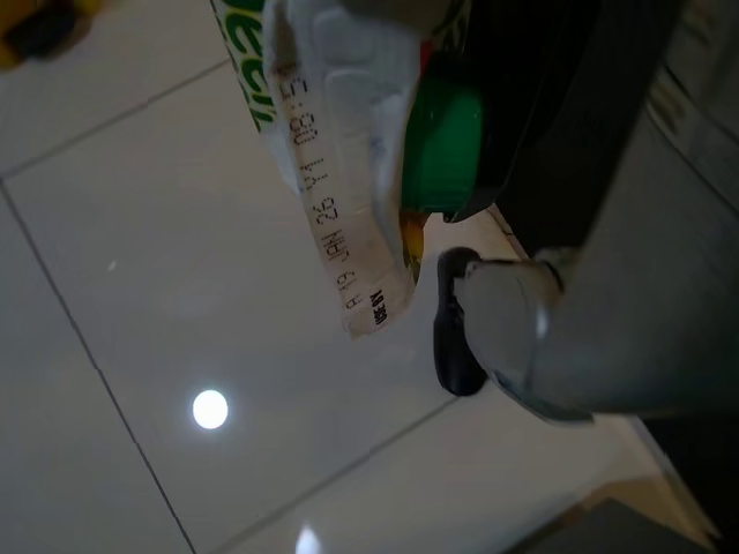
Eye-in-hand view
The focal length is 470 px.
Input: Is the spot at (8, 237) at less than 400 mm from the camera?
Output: no
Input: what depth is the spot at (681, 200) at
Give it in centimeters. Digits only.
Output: 11.1
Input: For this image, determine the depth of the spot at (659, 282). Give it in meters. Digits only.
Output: 0.125
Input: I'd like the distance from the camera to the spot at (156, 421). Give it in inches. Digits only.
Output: 23.7
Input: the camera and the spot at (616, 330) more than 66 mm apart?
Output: yes
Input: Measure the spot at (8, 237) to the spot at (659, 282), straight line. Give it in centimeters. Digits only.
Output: 76.3
